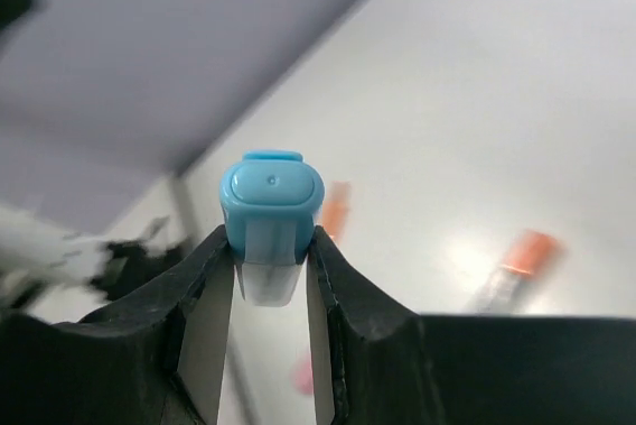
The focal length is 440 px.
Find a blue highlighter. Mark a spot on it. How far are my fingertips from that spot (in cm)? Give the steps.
Where the fingertips would meet: pixel (270, 236), depth ≈ 14.9 cm
Blue highlighter: pixel (271, 191), depth ≈ 9.6 cm
Ahead = object depth − fingertip depth = 9.6 − 14.9 = -5.3 cm
Right of the fingertips ≈ 0.2 cm
Down from the fingertips ≈ -1.7 cm
Straight-line distance = √(ahead² + right² + down²) = √((-5.3)² + 0.2² + (-1.7)²) = 5.6 cm
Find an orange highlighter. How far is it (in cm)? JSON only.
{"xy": [530, 255], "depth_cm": 39.2}
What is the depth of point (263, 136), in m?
0.734
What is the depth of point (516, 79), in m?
0.494
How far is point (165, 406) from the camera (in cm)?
6.8
